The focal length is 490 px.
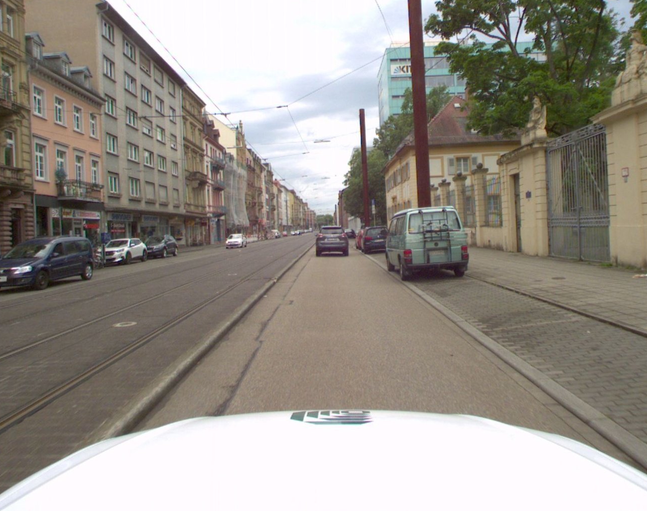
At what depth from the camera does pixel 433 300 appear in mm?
10125

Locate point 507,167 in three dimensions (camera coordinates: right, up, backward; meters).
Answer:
(7.58, 3.58, -19.87)

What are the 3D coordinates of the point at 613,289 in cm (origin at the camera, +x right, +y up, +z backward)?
(535, -61, -903)

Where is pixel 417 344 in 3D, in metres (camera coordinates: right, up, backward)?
(1.24, -1.14, -6.47)

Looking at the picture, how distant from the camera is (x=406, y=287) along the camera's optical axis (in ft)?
40.8

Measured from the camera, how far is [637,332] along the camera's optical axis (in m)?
6.16

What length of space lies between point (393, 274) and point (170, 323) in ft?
30.1

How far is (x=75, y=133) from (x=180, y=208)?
22369 mm

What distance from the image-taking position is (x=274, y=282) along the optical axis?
44.6ft

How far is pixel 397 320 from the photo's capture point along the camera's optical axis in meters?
8.09

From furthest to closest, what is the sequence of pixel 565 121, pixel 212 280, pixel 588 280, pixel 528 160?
pixel 565 121
pixel 528 160
pixel 212 280
pixel 588 280

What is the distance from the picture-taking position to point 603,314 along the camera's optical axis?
23.5ft

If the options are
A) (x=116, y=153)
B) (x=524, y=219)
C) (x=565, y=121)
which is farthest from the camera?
(x=116, y=153)

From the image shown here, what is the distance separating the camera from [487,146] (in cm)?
3879

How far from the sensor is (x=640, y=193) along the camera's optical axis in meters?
11.3

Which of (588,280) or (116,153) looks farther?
(116,153)

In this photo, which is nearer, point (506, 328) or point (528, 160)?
point (506, 328)

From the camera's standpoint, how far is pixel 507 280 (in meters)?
11.7

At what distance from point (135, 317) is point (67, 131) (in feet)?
89.5

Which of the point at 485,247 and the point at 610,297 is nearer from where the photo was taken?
the point at 610,297

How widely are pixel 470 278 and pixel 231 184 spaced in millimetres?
66853

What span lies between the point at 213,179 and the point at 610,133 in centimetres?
6243

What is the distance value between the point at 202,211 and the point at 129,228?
2048 cm
